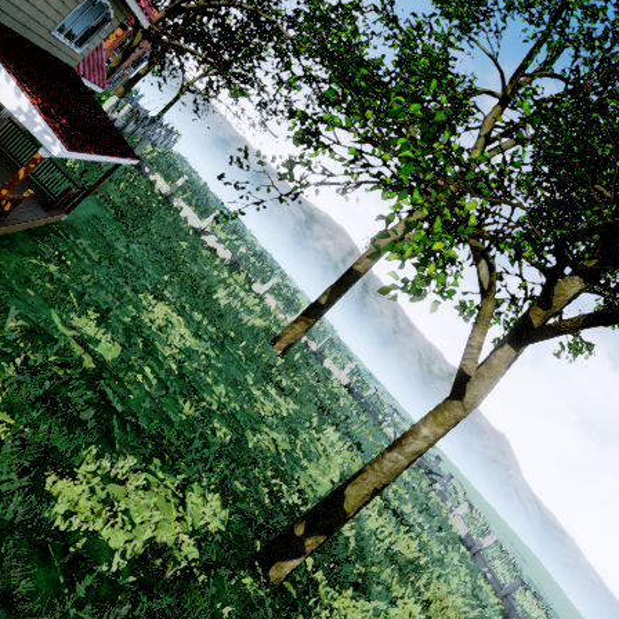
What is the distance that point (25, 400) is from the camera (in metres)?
7.77

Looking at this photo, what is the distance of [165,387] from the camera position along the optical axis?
12.3 metres

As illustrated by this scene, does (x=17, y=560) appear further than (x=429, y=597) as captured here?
No

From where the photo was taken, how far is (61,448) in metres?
7.68

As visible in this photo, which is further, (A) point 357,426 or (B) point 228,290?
(A) point 357,426

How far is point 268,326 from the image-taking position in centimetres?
2694

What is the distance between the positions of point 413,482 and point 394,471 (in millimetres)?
23799

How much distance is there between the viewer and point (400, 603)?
49.5 feet

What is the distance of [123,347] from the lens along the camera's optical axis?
11876 millimetres

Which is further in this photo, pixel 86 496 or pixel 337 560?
pixel 337 560

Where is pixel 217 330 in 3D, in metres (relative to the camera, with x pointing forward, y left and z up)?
(19.79, 4.15, -0.91)

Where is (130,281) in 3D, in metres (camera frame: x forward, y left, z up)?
(15.43, 6.33, 1.04)

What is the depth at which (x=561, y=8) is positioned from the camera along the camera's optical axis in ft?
71.1

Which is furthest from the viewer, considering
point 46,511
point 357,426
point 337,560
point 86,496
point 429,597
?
point 357,426

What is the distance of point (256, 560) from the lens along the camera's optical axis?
10215 millimetres

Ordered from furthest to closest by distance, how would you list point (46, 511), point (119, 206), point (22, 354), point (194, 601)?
point (119, 206), point (22, 354), point (194, 601), point (46, 511)

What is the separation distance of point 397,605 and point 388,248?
14081mm

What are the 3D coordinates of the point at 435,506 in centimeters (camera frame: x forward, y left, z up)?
(3258, -902, -1403)

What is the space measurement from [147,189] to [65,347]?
61.9ft

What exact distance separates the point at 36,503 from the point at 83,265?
27.8ft

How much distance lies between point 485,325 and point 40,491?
9479mm

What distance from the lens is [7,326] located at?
8598 mm

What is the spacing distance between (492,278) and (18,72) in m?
10.9
